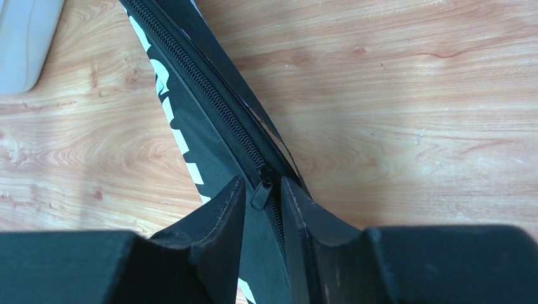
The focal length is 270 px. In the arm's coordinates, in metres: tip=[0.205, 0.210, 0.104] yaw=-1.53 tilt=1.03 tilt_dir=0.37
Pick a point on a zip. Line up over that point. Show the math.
Zip: at (264, 196)
Spot straight below the gripper: (259, 182)
Error right in the picture ≈ 0.003 m
Error up in the picture ≈ -0.008 m
Picture right, in the arm's axes = (cos(yaw), sin(yaw)) = (cos(-1.53), sin(-1.53)) = (0.041, -0.999)
Picture up, in the arm's axes = (-sin(yaw), cos(yaw)) = (0.999, 0.041)
Move = error right × picture right + error up × picture up = 0.003 × (0.041, -0.999) + (-0.008) × (0.999, 0.041) = (-0.008, -0.003) m
Target = tip + move = (0.205, 0.210) + (-0.008, -0.003) = (0.197, 0.207) m
Distance to move = √((-0.008)² + (-0.003)²) = 0.009 m
Lined up before the move (within 0.02 m)? 0.009 < 0.02, so yes
